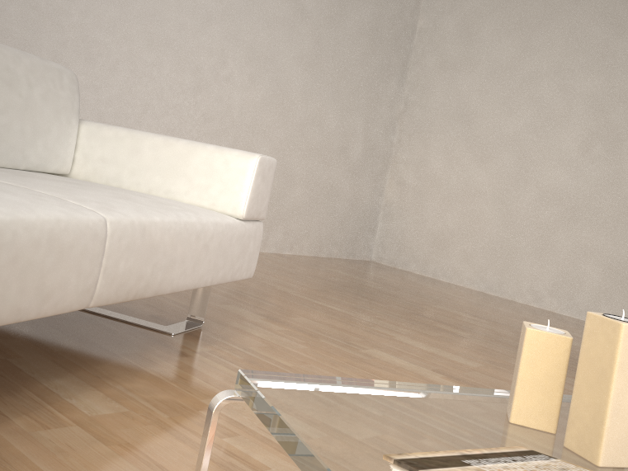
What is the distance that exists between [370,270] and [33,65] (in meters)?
3.25

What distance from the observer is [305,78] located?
480 centimetres

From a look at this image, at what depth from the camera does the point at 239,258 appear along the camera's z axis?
219 cm

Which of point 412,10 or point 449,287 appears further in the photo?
point 412,10

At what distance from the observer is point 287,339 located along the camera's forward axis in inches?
96.9

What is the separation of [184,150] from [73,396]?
0.89 metres

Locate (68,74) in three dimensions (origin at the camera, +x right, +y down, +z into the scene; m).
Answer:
(-0.79, -0.52, 2.30)

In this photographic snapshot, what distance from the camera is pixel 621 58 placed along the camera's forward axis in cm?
450

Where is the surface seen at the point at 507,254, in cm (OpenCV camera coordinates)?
(133, 13, 497)

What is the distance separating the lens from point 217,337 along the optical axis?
230 cm

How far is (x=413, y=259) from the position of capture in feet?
17.9

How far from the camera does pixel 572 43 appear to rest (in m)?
4.73

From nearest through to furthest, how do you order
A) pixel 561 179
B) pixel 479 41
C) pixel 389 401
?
1. pixel 389 401
2. pixel 561 179
3. pixel 479 41

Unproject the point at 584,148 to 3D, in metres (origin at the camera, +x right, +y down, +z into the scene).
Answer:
(1.77, -0.56, 4.64)

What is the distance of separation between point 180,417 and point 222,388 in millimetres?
255

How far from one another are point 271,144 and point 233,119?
15.0 inches

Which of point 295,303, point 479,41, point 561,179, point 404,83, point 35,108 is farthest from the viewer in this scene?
point 404,83

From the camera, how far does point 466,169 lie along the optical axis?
5216mm

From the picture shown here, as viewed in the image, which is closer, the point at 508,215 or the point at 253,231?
the point at 253,231

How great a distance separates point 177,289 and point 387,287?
8.45ft

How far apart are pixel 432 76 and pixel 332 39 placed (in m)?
0.97

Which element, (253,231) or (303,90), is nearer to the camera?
(253,231)

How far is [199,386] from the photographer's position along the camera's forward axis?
5.87 feet
